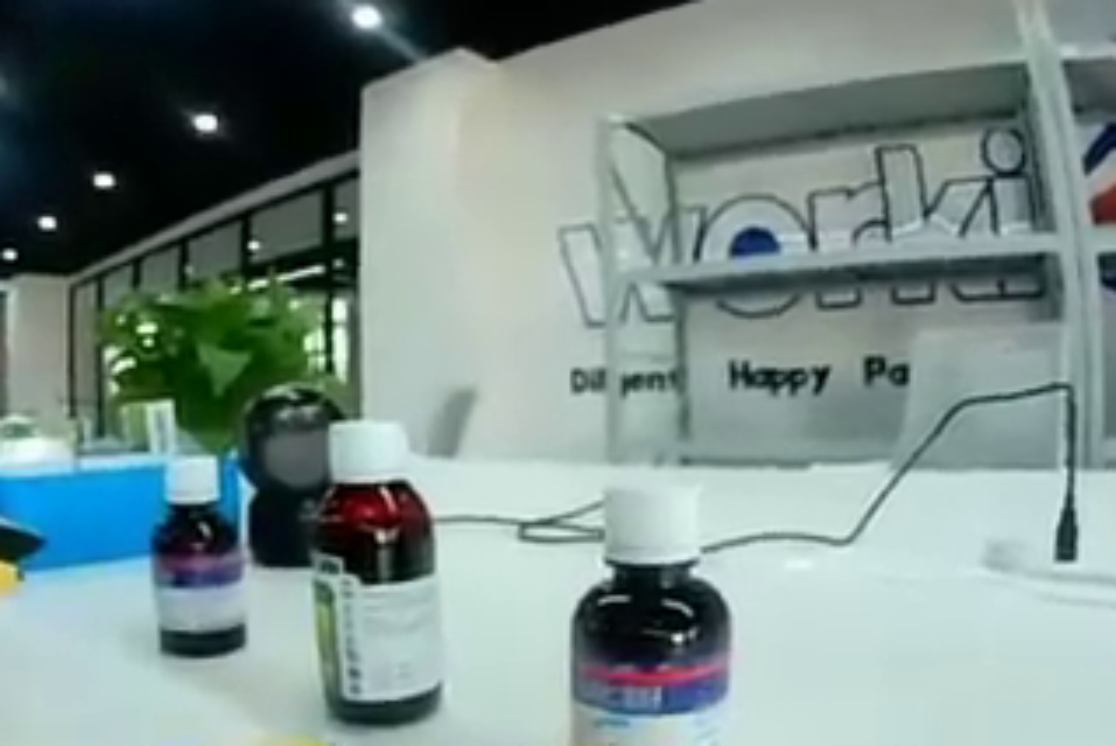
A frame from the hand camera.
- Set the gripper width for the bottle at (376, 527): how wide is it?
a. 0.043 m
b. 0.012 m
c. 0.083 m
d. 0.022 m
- a
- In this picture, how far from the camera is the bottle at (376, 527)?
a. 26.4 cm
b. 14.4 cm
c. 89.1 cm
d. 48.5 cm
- a
